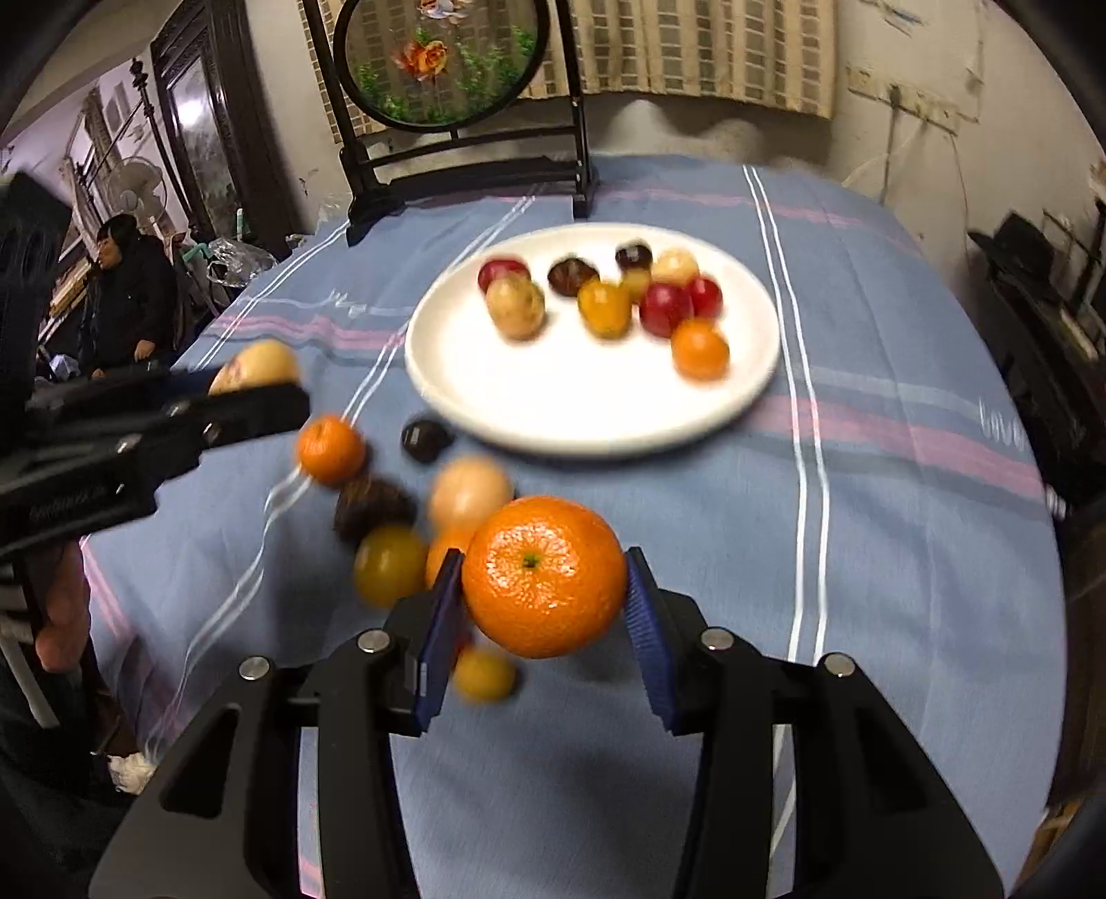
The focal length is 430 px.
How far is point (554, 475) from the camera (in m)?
0.233
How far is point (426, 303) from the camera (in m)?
0.305
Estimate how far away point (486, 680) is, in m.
0.152
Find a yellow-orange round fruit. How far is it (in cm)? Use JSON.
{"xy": [543, 575], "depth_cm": 9.9}
